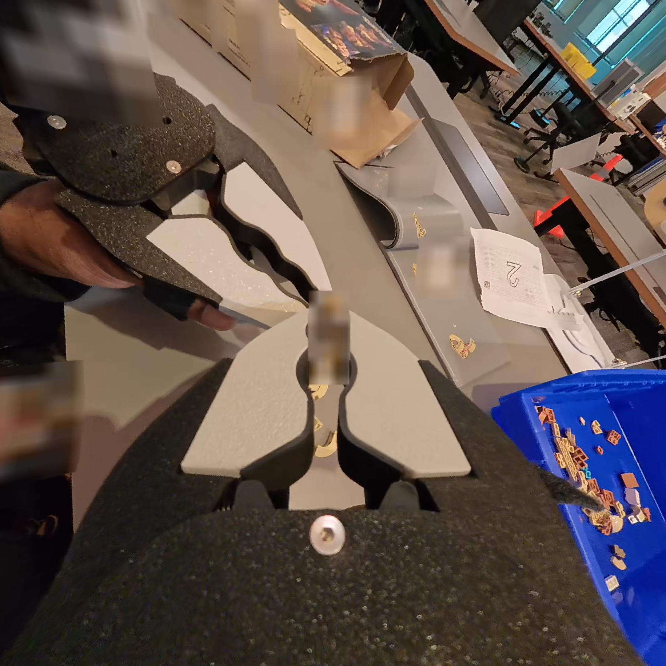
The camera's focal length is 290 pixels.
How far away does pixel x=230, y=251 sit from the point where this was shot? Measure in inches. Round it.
Around 5in.
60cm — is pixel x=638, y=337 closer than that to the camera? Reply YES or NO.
NO.
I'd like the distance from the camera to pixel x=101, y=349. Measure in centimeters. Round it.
Around 19cm.
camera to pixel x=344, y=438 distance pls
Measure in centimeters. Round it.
Around 7cm.
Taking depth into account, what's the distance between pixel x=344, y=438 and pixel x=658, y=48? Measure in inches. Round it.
Around 308in.
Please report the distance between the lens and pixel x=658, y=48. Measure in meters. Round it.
Around 4.49m.
